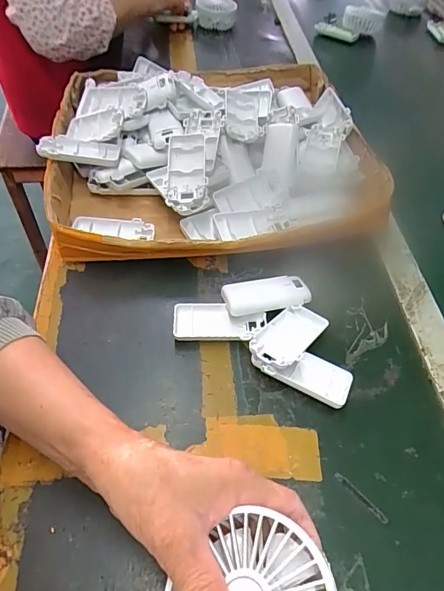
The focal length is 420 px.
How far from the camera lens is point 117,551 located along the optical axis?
1.038 feet

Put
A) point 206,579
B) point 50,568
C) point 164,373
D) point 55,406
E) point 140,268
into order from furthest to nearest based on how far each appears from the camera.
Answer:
point 140,268 > point 164,373 > point 50,568 > point 55,406 > point 206,579

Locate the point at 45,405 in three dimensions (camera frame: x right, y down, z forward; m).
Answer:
(-0.114, 0.071, 0.270)

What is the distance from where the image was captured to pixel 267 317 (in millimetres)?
438

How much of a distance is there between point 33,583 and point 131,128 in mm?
492

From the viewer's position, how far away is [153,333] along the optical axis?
1.426ft

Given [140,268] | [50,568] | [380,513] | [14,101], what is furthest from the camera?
[14,101]

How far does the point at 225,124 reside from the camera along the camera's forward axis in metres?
0.53

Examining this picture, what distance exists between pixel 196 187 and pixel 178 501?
355mm

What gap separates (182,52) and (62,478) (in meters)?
0.83

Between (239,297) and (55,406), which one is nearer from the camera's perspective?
(55,406)

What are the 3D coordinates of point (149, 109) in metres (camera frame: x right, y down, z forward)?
(-0.095, -0.243, 0.546)

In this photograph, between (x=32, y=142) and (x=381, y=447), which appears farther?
(x=32, y=142)

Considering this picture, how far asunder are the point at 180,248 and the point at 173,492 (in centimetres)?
28.1

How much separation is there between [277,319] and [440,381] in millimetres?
171

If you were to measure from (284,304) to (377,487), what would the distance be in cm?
18.9

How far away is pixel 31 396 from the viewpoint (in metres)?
0.28

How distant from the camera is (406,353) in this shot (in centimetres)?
43.1

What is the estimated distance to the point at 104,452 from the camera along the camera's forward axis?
243 mm

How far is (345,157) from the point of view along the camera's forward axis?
1.854 ft

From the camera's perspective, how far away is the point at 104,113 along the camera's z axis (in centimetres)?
53.3

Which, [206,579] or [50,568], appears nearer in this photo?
[206,579]

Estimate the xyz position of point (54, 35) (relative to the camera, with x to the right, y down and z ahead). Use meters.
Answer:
(-0.253, -0.392, 0.629)
